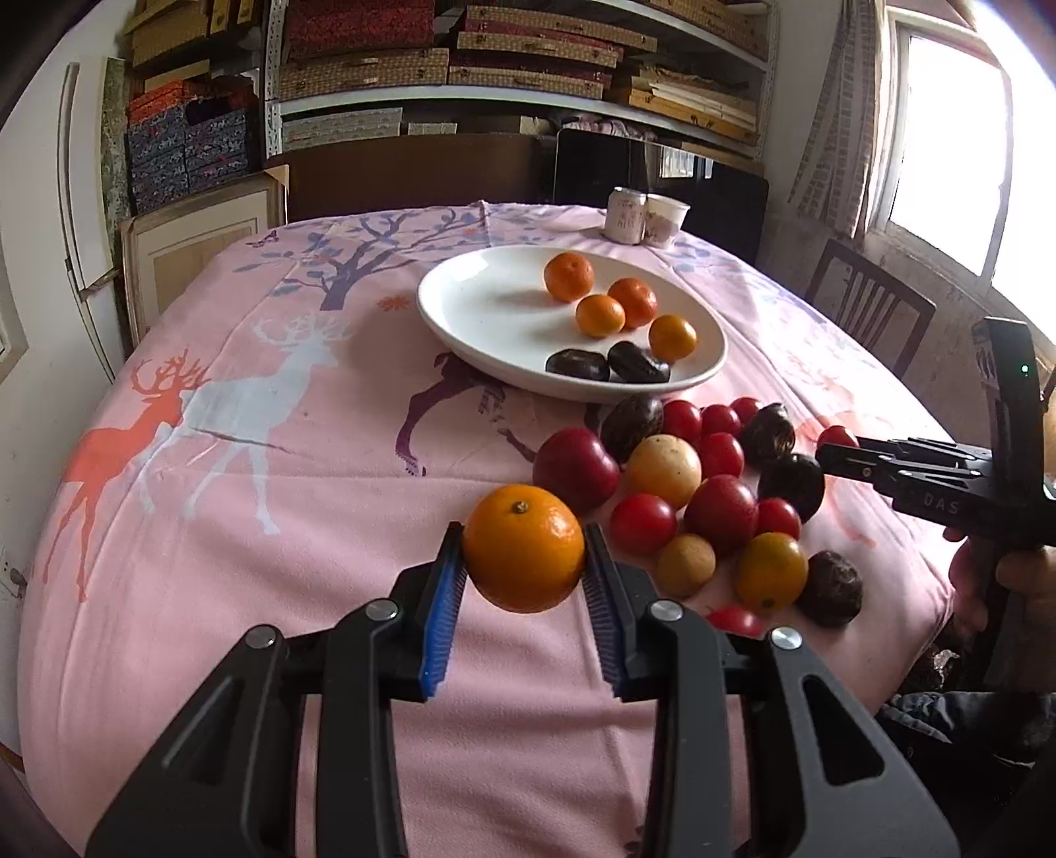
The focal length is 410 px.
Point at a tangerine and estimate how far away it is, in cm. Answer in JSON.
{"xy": [523, 546], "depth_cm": 9.6}
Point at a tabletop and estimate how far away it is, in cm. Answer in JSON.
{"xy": [317, 462], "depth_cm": 20.8}
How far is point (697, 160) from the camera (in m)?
1.163
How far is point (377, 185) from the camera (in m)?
1.048
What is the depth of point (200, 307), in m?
0.332
